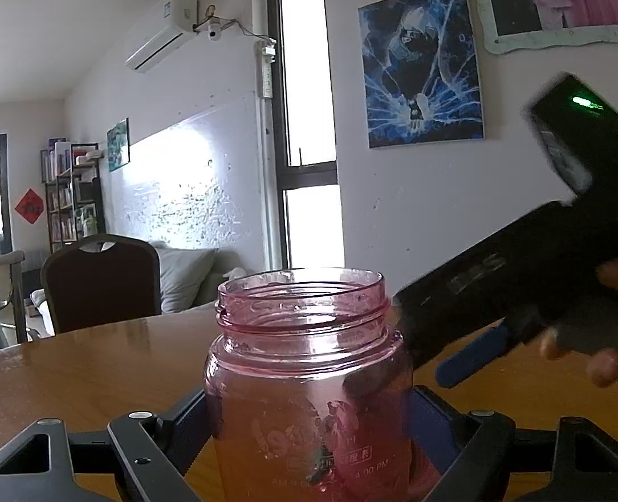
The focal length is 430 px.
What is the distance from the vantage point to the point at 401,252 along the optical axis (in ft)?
5.050

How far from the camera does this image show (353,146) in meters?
1.610

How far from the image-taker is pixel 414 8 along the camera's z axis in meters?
1.289

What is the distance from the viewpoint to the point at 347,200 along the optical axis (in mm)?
1674

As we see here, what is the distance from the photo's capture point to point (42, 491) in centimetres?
5.8

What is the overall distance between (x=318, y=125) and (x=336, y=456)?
75.02 inches

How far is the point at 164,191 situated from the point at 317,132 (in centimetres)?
134.8

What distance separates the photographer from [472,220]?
4.320ft

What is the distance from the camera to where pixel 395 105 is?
143.9 cm

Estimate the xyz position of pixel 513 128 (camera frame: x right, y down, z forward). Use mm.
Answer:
(617, -384, 1156)

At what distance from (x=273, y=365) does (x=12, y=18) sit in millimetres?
3361

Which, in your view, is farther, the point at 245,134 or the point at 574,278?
the point at 245,134

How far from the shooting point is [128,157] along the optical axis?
3109mm

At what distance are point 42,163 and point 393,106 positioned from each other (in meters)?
4.180

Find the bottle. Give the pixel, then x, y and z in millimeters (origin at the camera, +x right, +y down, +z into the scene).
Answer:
[309, 395], at (0, 39, 112)

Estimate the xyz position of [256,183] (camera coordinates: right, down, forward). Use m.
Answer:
(-0.266, -0.348, 2.153)

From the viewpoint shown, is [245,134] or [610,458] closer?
[610,458]

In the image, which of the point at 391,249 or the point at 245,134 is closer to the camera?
the point at 391,249
